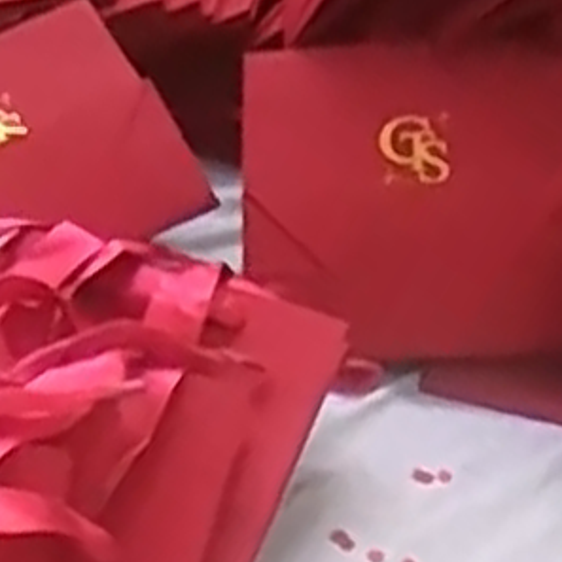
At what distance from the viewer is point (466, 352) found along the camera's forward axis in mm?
550

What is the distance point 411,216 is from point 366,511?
0.451 ft

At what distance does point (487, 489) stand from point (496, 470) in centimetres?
1.1

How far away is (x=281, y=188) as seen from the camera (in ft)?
1.851

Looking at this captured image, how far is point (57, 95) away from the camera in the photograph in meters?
0.631

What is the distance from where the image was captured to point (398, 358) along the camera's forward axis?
21.54 inches

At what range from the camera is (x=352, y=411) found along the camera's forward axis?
1.731 ft

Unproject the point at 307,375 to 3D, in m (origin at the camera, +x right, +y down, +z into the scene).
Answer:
(0.009, 0.034, 0.485)

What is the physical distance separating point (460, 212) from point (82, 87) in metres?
0.185

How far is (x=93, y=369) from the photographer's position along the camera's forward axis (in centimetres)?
42.5

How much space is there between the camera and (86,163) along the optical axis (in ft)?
2.002

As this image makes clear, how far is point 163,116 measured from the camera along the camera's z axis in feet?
2.050

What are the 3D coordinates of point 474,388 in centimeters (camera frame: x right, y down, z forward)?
(7.6, 4.3, 54.2)

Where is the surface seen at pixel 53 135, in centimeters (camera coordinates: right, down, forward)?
(-10.4, -6.6, 62.1)

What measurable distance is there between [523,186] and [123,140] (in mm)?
175

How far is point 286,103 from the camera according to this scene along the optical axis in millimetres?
582

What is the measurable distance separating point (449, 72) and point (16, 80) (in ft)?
0.654
